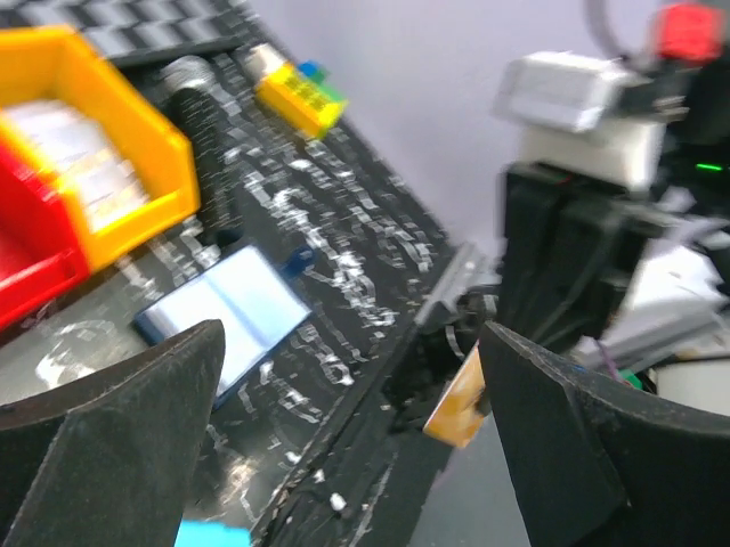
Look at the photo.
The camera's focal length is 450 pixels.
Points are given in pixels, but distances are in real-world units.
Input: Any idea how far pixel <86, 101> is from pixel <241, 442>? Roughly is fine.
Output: About 33 centimetres.
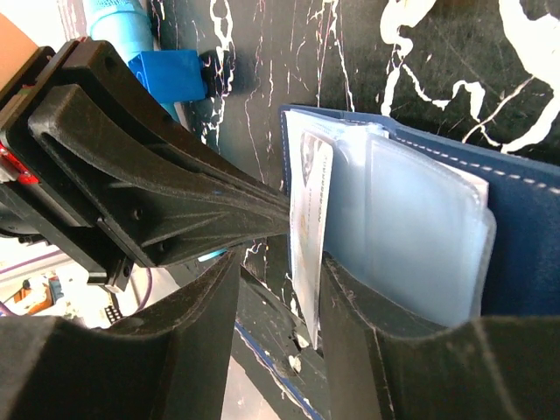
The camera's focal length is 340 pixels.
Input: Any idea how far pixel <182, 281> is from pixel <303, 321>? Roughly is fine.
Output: About 24 centimetres.
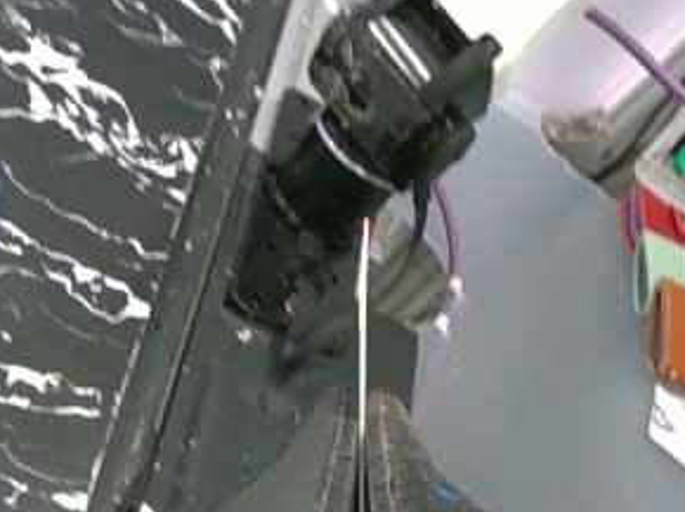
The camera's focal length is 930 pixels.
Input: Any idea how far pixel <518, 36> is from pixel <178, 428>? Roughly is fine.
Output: About 24 centimetres.
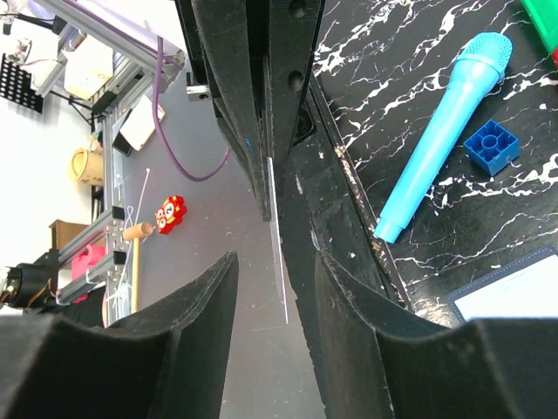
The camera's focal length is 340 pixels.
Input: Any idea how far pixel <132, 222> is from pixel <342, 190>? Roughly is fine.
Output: About 50 centimetres.
